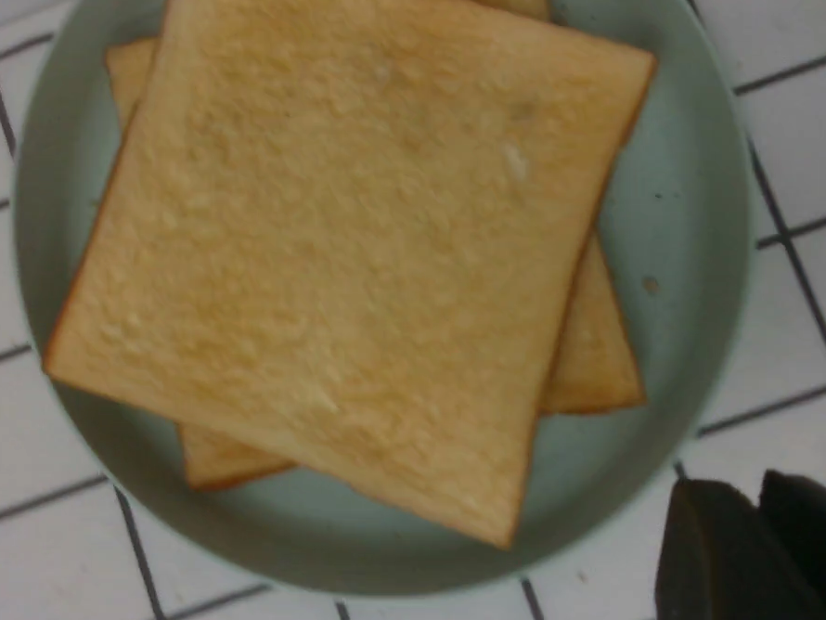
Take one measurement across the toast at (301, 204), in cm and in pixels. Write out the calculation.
Real size ≈ 12.5 cm
Edges: (123, 142), (567, 298)
Size in pixels = √((567 − 123)² + (298 − 142)²) = 471 px
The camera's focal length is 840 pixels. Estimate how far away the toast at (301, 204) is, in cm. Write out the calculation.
Distance from the camera = focal length × real size ÷ size in pixels = 840 × 12.5 ÷ 471 = 22.3 cm
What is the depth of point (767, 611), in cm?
8.6
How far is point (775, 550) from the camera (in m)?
0.097
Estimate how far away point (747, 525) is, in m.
0.101
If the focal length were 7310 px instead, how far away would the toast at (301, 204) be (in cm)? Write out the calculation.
Distance from the camera = focal length × real size ÷ size in pixels = 7310 × 12.5 ÷ 471 = 194.0 cm
